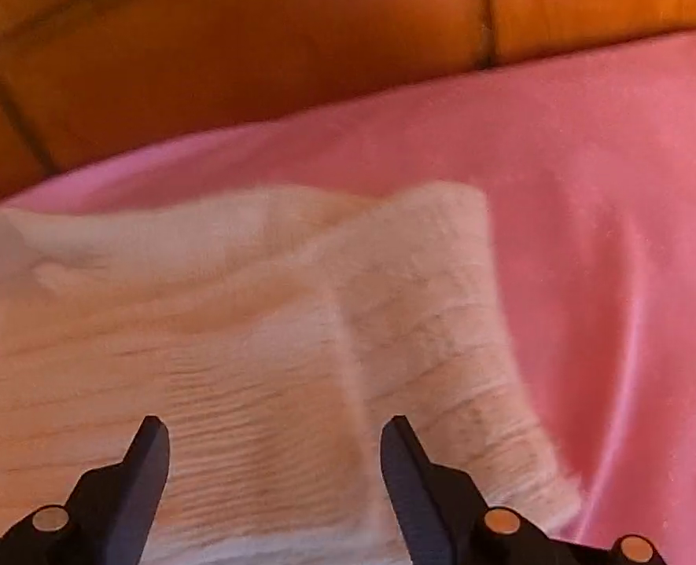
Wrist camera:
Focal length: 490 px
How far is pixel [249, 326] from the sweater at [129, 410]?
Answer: 5.8 cm
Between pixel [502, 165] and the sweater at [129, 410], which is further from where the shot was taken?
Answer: pixel [502, 165]
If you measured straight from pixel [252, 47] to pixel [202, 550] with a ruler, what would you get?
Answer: 35.4 cm
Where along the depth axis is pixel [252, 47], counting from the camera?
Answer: 35.2 cm
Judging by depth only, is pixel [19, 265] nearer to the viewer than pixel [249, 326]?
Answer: no
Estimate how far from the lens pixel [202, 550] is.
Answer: 12.8 cm
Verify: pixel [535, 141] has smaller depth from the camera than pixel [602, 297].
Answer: no
